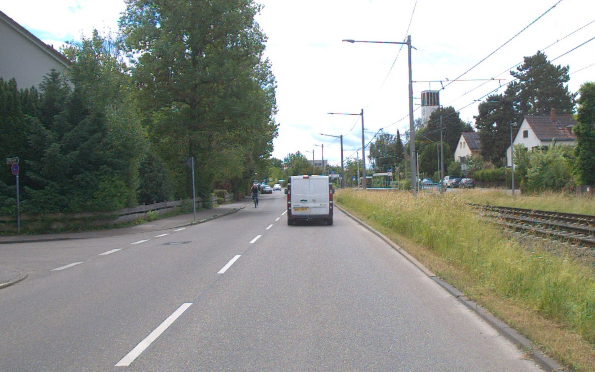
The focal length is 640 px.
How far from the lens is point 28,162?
1028 inches

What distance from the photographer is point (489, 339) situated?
21.2 ft

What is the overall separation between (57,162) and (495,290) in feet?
67.8

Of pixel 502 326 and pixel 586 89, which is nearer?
pixel 502 326

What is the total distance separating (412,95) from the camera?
35278 mm

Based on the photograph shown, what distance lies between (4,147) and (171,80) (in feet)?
50.3

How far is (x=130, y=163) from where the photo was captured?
2858cm

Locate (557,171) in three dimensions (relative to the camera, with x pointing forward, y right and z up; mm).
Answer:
(53653, 22127, 1208)

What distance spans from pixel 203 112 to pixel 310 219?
2021 centimetres

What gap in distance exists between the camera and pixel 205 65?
4026cm

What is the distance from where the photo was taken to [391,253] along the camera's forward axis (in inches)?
561

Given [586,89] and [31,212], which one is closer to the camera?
[31,212]

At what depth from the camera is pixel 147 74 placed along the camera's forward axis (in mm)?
40114

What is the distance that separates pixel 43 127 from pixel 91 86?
3.15 metres

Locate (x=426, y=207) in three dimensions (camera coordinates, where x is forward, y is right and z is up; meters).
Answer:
(19.10, 3.86, -0.62)

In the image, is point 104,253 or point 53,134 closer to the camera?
point 104,253

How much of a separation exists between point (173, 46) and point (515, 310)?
33.3m

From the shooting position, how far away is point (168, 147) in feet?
151

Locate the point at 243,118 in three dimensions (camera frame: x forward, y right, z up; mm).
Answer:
(41204, -3420, 4118)

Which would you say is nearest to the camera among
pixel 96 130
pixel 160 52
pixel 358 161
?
pixel 96 130

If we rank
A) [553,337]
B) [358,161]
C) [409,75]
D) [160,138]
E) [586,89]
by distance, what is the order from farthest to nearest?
[358,161] > [586,89] > [160,138] > [409,75] > [553,337]

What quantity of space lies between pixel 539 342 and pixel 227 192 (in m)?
56.2

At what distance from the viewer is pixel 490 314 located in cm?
749
